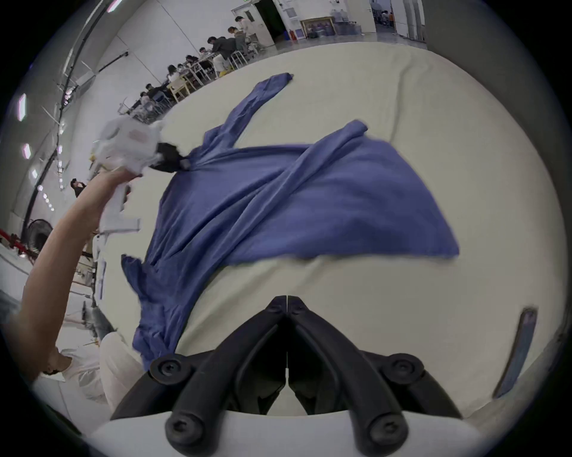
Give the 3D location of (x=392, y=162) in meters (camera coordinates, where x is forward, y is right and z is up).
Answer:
(0.196, 0.150, 0.093)

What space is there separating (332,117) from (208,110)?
518 mm

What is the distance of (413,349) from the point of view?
11.9 centimetres

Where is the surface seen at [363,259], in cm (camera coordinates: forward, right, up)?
(17.4, 8.6, -3.5)

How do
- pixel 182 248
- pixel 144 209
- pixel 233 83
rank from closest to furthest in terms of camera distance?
pixel 182 248 → pixel 144 209 → pixel 233 83

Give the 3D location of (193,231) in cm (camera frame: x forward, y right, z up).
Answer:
(25.7, -15.5, -0.4)

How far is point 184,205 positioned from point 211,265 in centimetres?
15.9

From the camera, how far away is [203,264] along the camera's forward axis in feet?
0.77

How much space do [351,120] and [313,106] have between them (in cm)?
9.9

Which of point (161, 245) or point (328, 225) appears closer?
point (328, 225)

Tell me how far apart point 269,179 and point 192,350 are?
29.9 cm

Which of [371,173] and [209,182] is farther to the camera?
[209,182]

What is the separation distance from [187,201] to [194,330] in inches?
9.45

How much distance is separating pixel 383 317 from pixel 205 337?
0.23 metres

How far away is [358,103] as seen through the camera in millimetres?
265

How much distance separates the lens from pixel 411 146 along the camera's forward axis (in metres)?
0.20

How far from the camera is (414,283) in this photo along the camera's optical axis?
5.77 inches

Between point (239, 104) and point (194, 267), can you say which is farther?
point (239, 104)

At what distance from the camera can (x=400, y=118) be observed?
222 mm

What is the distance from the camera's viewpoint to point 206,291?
0.22 meters

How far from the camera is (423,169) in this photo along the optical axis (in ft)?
0.60

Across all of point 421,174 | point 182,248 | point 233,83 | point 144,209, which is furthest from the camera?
point 233,83

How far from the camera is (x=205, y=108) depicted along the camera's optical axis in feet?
1.76
